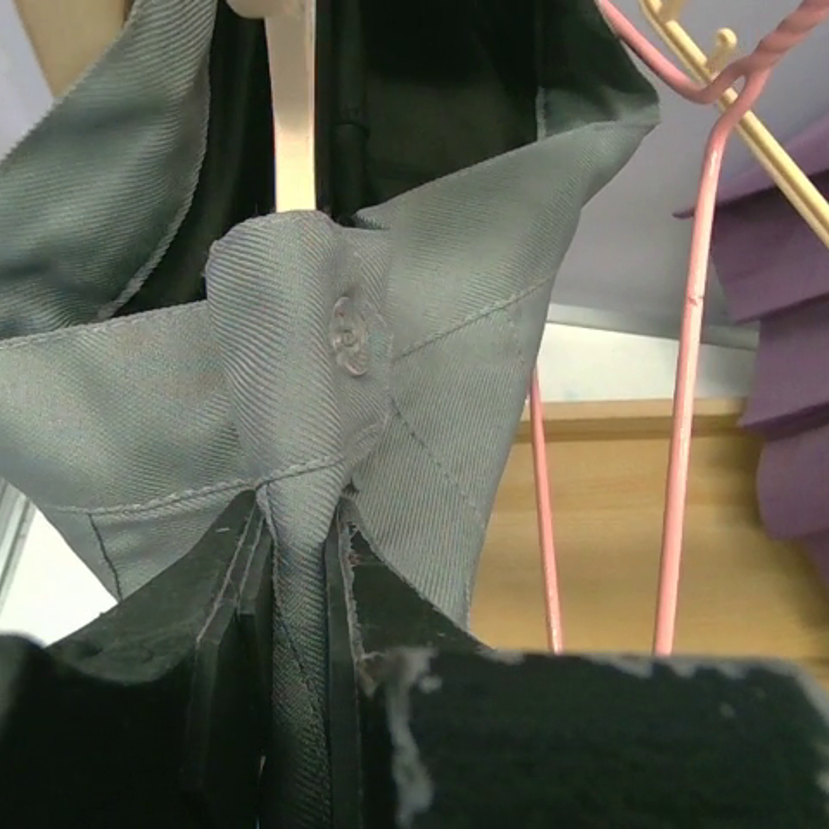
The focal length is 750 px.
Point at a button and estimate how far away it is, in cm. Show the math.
Pixel: (351, 320)
Edges: (349, 297), (349, 373)
Size in pixels = 373 - 297 = 76 px
Actual size ≈ 1.4 cm
Distance = focal length × actual size / size in pixels = 750 × 1.4 / 76 = 13.8 cm
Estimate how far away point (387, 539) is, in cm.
14.8
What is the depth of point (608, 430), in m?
0.64
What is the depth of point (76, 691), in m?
0.04
